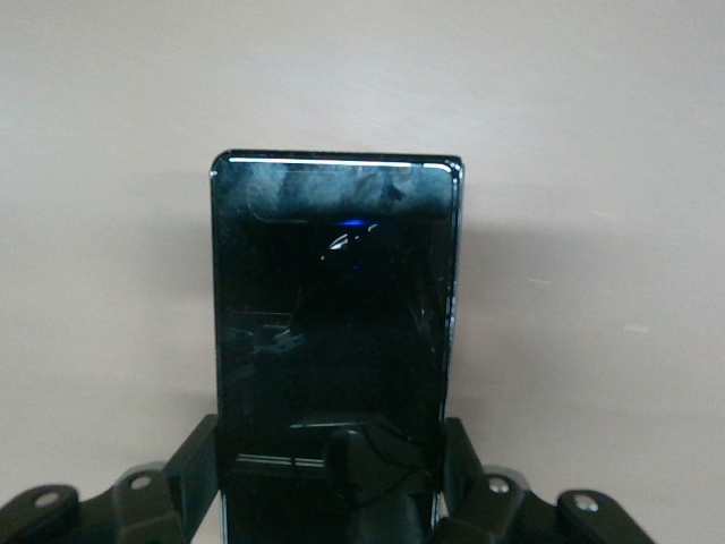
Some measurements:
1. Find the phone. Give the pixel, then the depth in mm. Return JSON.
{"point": [334, 329], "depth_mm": 131}
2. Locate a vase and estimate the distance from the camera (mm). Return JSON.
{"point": null, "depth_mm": null}
